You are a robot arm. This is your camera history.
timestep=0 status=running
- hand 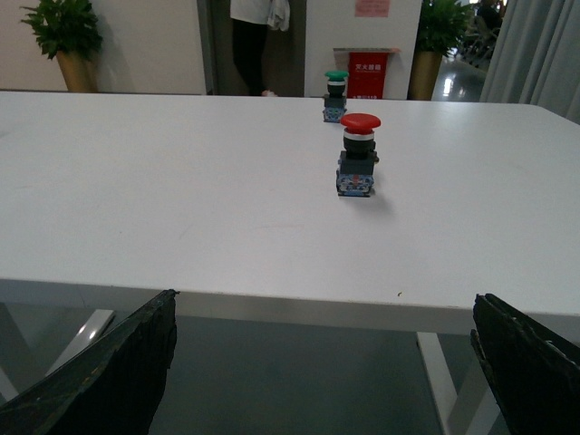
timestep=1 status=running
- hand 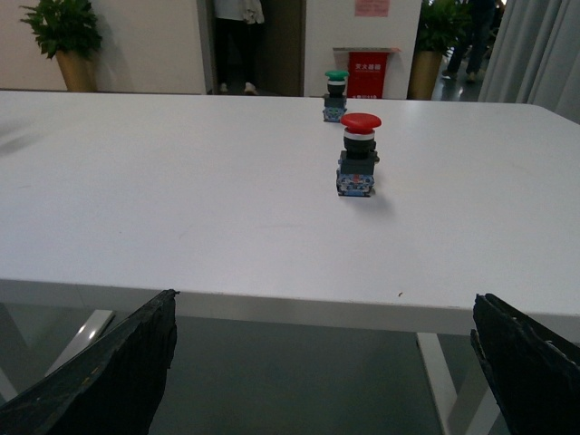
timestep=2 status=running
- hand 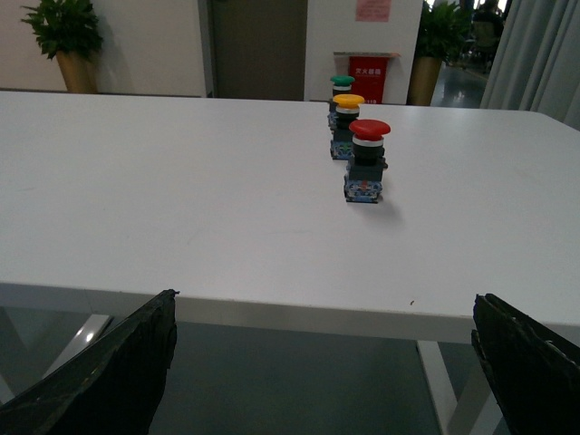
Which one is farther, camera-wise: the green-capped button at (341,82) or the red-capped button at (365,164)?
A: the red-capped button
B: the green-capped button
B
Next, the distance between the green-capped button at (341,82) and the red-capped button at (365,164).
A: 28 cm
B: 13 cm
A
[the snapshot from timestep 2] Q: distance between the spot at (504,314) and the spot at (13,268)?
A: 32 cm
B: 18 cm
A
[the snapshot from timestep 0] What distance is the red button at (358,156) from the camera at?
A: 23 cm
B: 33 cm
B
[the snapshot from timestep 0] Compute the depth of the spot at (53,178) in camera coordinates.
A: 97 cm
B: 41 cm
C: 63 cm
B
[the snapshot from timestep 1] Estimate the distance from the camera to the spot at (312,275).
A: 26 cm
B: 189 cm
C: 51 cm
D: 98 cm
A
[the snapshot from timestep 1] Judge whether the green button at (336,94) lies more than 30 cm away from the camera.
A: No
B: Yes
B
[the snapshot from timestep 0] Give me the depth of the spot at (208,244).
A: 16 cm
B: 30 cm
B
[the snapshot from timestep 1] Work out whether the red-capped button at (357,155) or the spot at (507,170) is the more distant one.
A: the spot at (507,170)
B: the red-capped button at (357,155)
A
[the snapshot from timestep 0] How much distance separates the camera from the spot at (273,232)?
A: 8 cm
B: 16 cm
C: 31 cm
C
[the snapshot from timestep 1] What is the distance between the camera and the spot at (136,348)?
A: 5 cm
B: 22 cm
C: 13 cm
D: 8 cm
D
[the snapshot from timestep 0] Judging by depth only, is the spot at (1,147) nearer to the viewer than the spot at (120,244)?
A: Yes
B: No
B
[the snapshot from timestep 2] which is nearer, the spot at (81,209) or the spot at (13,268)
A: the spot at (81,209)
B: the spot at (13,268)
B
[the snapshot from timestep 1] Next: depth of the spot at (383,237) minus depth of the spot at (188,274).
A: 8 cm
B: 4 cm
B
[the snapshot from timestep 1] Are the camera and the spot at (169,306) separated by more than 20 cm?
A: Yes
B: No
B
